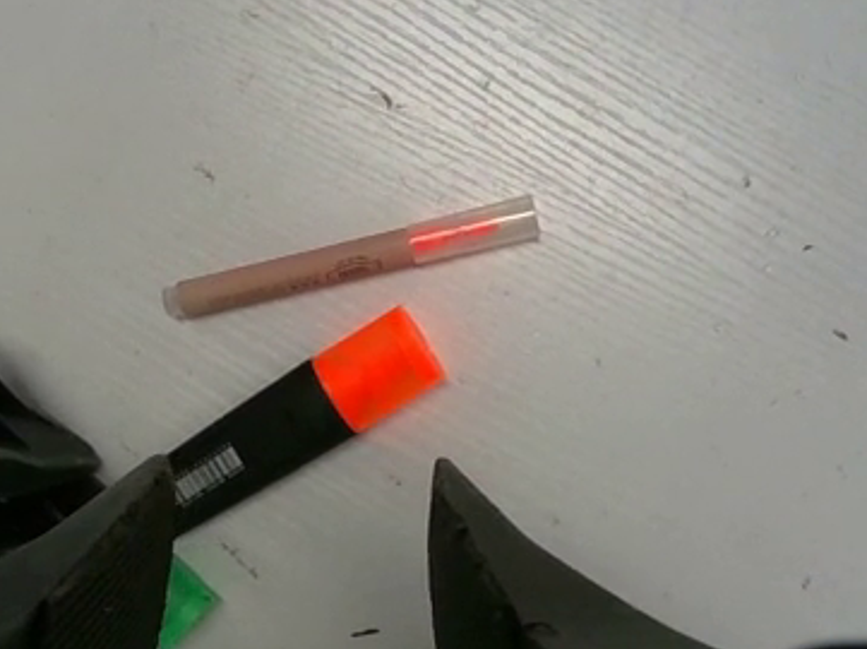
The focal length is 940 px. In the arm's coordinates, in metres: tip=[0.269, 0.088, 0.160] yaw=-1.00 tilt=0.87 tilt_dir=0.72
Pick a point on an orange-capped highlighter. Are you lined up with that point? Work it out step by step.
Orange-capped highlighter: pixel (356, 383)
Spot straight below the gripper: (400, 414)
Error right in the image ≈ -0.012 m
Error up in the image ≈ 0.009 m
Image right, in the arm's axes = (cos(yaw), sin(yaw)) = (cos(-1.00), sin(-1.00)) = (0.540, -0.841)
Image up, in the arm's axes = (-sin(yaw), cos(yaw)) = (0.841, 0.540)
Move = error right × image right + error up × image up = -0.012 × (0.540, -0.841) + 0.009 × (0.841, 0.540) = (0.001, 0.015) m
Target = tip + move = (0.269, 0.088) + (0.001, 0.015) = (0.270, 0.103) m
Distance to move = √(0.001² + 0.015²) = 0.015 m
Lined up (within 0.02 m)? 0.015 < 0.02, so yes
